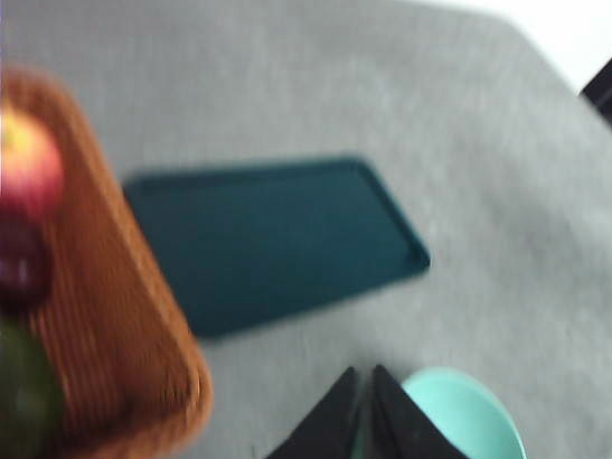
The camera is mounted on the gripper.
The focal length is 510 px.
If the red apple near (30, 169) were dragged vertically to the bottom of the photo, would the bottom-left quarter contain it? Format: JSON

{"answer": "yes"}

Bucketing x into two bins where bin 0 is the right half, which does the red apple fall in, column 1 or column 0? Format: JSON

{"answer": "column 1"}

